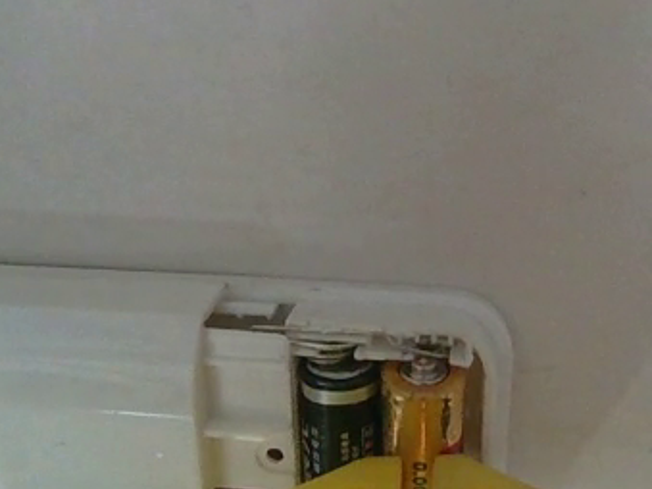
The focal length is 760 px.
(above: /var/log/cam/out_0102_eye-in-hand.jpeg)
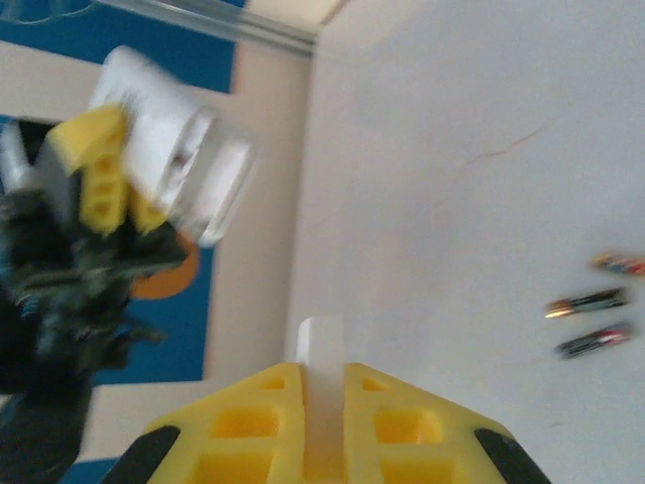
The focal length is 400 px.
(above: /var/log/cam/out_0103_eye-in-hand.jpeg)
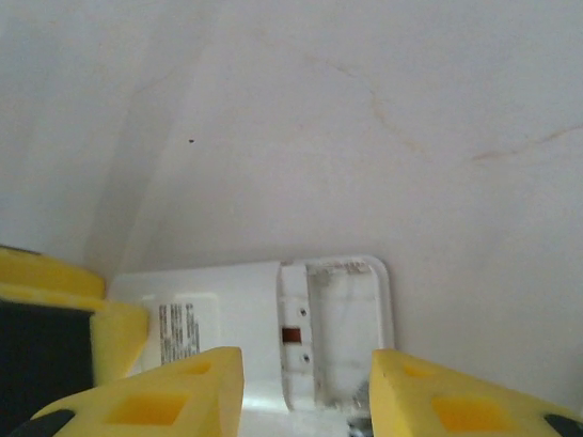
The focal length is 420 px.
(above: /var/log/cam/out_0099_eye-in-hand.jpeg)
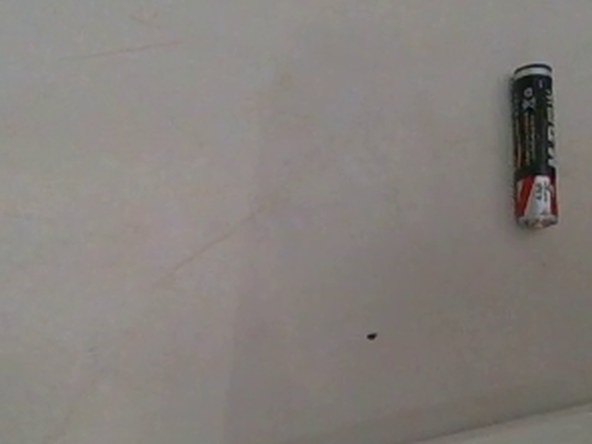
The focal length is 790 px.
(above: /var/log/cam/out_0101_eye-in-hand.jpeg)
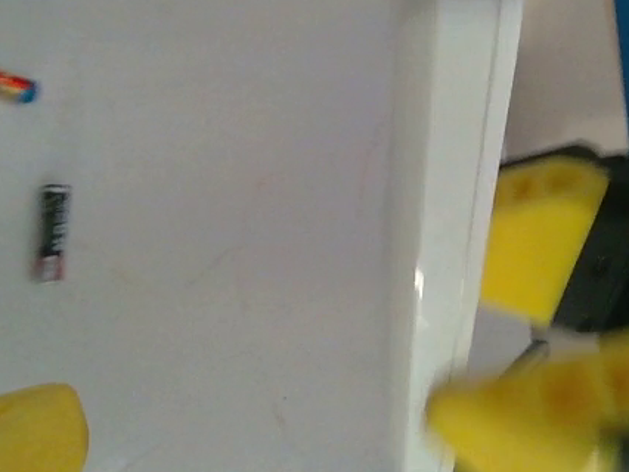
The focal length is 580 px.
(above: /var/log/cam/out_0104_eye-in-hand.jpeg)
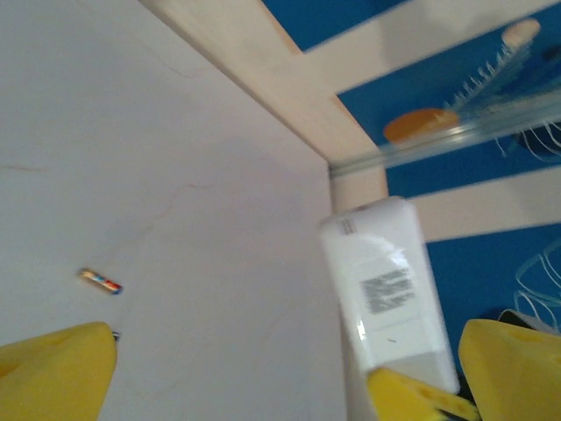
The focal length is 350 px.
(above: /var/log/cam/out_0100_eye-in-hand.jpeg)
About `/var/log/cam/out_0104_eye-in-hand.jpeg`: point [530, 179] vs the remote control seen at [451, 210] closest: The remote control seen at [451, 210].
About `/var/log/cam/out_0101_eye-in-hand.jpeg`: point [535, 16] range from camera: 22.5 cm.
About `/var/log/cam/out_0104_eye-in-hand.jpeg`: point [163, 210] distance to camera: 30.6 cm.
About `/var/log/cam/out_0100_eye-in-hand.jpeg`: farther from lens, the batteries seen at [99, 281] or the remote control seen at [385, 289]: The batteries.
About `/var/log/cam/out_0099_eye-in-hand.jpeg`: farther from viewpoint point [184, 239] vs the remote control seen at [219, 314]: Point [184, 239].
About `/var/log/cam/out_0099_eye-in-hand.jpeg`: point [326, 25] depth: 17.0 cm.
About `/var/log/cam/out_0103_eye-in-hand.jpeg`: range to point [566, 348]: 24.0 cm.
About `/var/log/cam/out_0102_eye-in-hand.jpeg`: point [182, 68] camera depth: 9.0 cm.
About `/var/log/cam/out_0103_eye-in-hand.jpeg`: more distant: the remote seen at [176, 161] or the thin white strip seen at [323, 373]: The remote.
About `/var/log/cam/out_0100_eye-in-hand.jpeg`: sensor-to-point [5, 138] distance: 29.6 cm.
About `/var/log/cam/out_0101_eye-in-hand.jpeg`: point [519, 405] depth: 19.4 cm.
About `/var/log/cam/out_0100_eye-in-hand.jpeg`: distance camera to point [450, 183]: 78.9 cm.
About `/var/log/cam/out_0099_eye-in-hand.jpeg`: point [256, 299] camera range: 15.3 cm.
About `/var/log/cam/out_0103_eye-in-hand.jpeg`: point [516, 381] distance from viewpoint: 27.7 cm.
